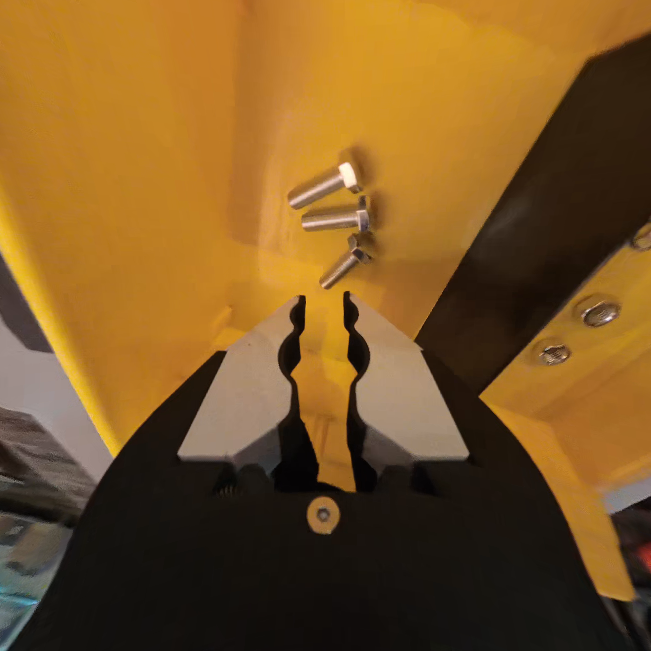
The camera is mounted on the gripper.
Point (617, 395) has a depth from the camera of 175 mm.
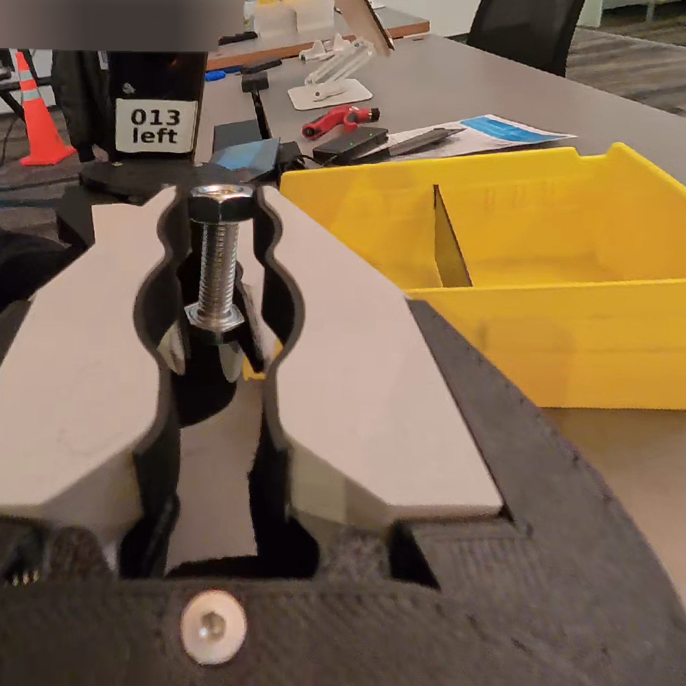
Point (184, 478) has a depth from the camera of 359 mm.
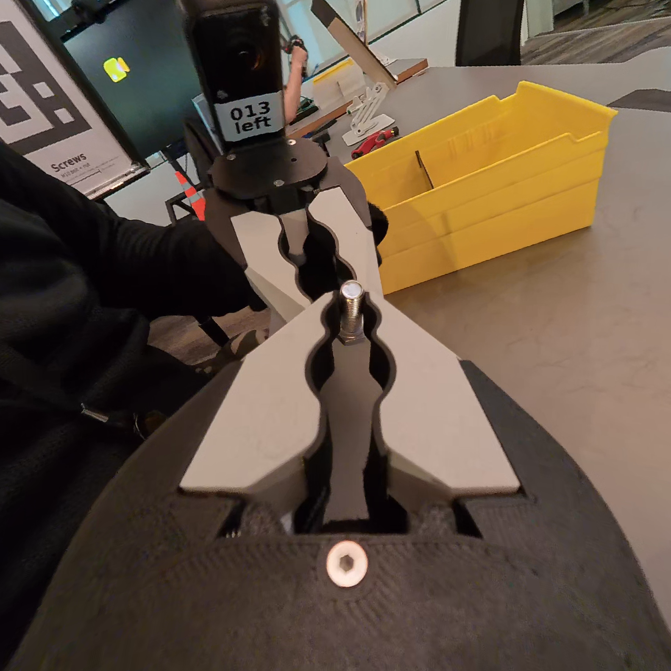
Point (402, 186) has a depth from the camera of 490 mm.
